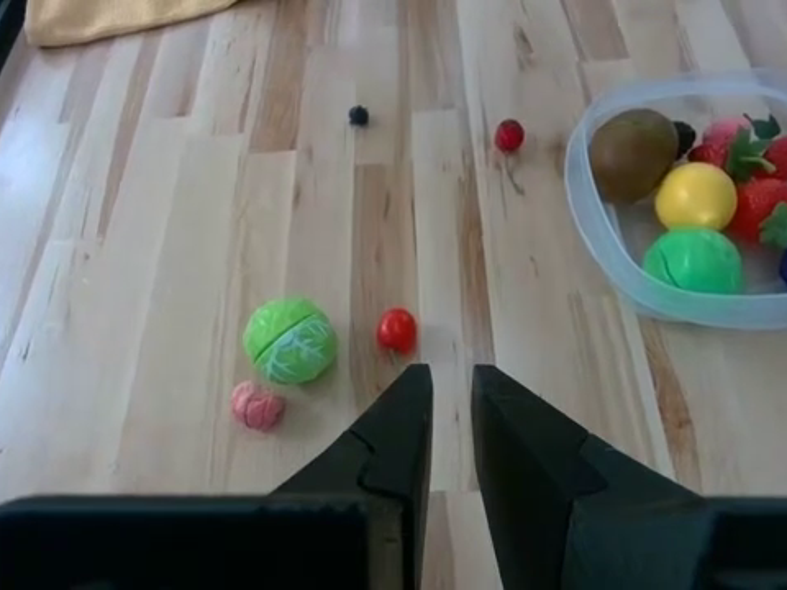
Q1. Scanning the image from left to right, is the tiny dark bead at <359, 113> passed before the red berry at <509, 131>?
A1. yes

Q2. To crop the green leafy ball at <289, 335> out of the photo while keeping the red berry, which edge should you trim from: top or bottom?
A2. bottom

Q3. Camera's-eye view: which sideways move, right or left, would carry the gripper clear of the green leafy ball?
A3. right

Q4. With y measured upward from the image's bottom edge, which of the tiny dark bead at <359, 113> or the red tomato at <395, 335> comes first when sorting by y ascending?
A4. the red tomato

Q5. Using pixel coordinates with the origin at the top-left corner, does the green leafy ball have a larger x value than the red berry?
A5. no

